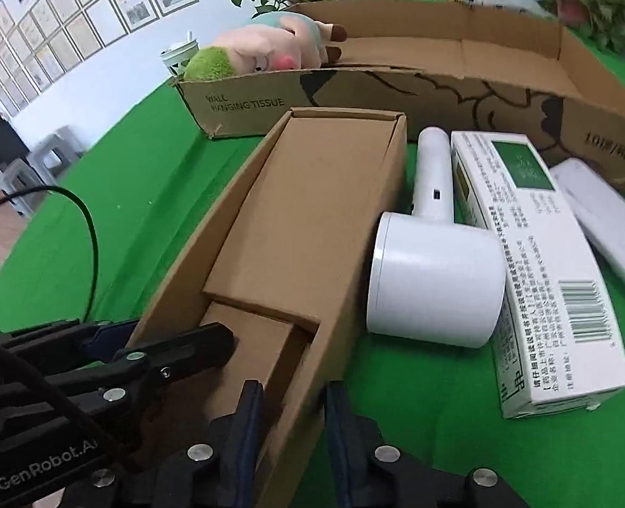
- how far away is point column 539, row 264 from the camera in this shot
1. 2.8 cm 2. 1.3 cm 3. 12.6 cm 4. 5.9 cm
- 3
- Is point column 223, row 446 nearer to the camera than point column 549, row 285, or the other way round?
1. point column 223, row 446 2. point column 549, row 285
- 1
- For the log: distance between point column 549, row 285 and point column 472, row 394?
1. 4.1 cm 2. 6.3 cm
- 2
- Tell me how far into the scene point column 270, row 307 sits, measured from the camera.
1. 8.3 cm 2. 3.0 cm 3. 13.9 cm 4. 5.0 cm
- 3
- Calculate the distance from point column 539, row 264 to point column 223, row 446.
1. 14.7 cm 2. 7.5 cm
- 1
